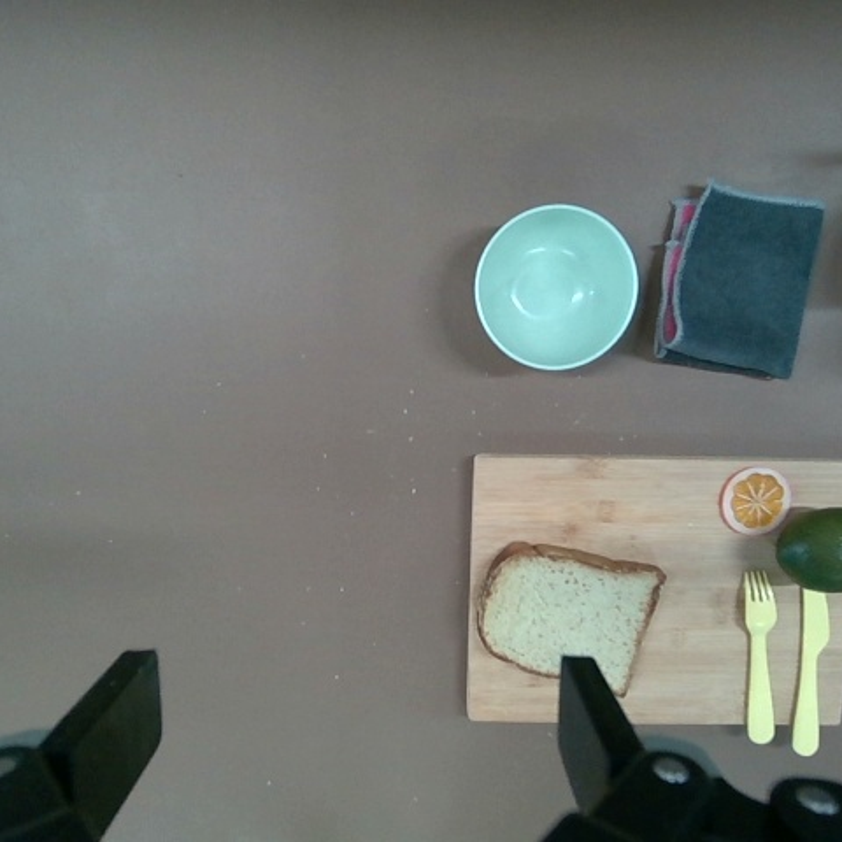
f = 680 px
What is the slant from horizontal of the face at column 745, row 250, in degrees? 7°
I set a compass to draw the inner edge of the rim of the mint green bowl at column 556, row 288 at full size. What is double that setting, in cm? 10.5cm
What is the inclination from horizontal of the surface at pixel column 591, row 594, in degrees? 1°
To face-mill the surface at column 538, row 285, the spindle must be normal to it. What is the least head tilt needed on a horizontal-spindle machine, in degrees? 84°
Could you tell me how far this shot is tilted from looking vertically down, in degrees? 9°
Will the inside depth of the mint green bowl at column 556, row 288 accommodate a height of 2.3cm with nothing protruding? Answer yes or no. Yes
